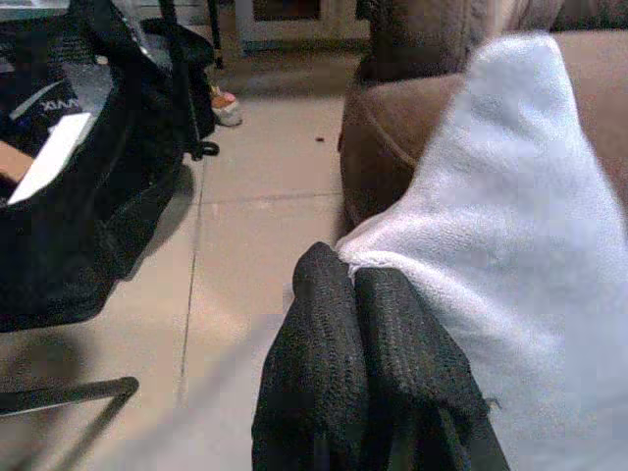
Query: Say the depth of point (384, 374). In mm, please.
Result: 61mm
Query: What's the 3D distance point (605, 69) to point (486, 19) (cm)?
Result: 12.2cm
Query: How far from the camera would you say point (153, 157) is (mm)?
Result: 774mm
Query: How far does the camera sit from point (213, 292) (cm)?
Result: 69.9cm
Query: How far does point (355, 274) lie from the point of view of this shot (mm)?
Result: 82mm
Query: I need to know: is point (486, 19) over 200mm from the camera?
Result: Yes
